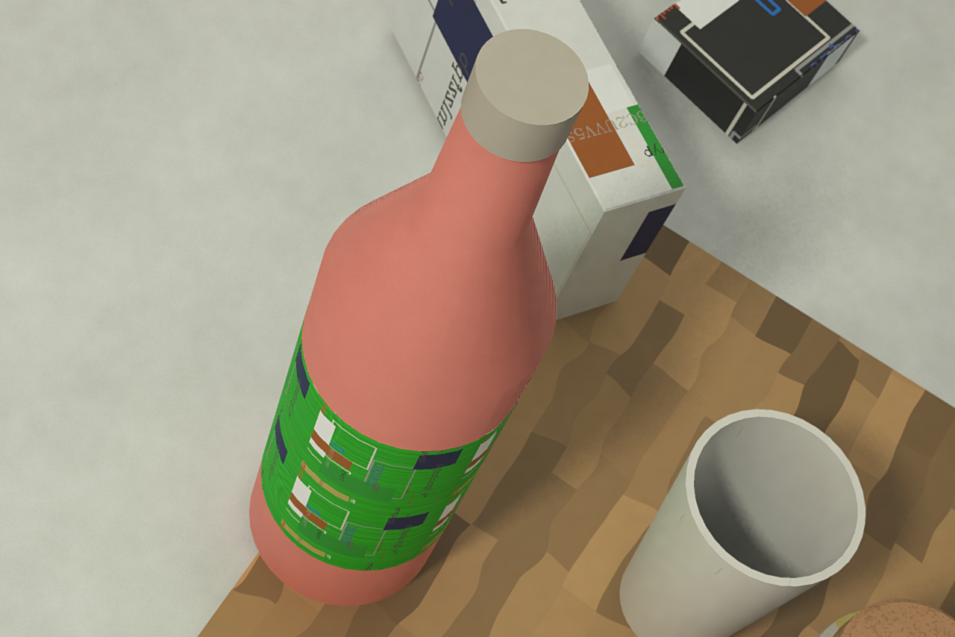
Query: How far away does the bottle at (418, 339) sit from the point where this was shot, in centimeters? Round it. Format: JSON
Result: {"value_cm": 51}
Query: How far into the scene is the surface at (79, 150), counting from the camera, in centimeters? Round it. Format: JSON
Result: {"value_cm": 76}
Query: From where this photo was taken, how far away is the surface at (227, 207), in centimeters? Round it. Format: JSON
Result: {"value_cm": 76}
